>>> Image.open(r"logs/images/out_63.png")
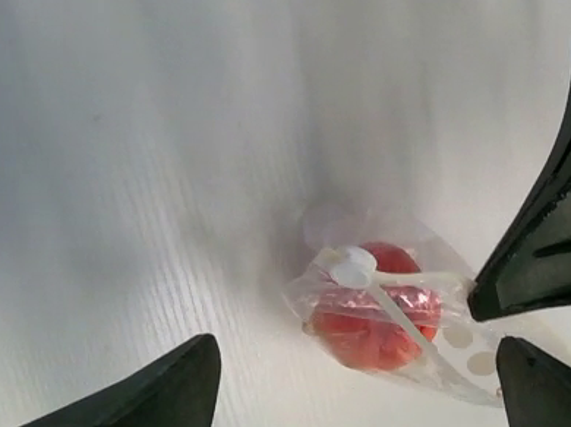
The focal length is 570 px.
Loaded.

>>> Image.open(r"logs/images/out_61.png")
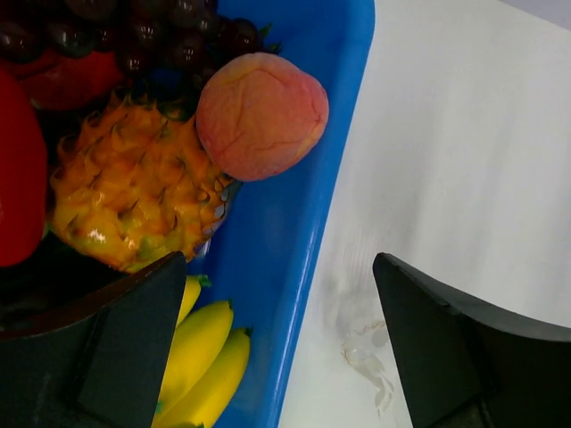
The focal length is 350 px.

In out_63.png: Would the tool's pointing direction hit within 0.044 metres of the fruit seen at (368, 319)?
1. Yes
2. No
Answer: 2
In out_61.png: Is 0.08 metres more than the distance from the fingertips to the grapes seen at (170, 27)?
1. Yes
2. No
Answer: 2
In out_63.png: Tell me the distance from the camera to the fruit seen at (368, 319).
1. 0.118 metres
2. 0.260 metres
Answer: 2
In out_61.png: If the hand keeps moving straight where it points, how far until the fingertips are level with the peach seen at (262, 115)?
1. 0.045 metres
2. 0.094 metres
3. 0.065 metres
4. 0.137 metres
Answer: 3
